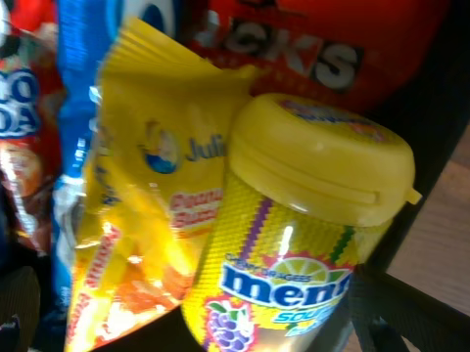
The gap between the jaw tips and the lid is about 5 centimetres.
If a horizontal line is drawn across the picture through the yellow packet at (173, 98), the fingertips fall below it.
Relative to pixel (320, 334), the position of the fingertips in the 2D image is higher.
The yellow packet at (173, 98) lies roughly 6 centimetres from the fingertips.
